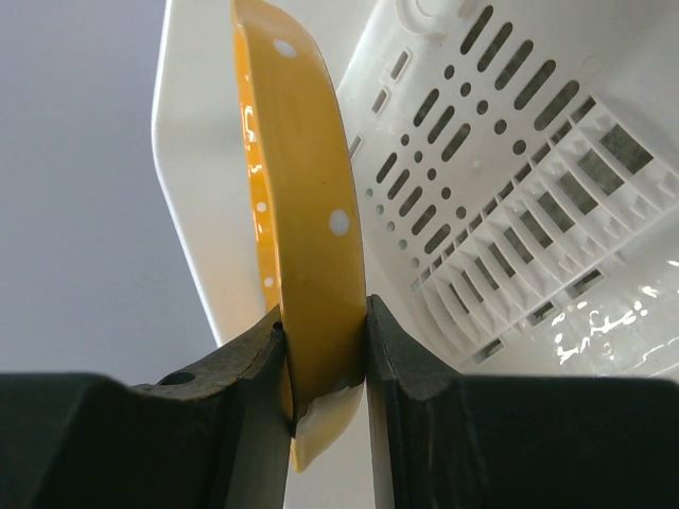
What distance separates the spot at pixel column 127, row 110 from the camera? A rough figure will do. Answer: ~38 cm
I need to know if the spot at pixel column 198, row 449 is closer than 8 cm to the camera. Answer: yes
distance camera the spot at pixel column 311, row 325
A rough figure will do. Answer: ~11 cm
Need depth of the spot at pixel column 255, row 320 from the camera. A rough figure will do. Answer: ~27 cm
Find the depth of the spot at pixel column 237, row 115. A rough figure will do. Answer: ~34 cm
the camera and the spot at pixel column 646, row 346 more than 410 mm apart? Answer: no
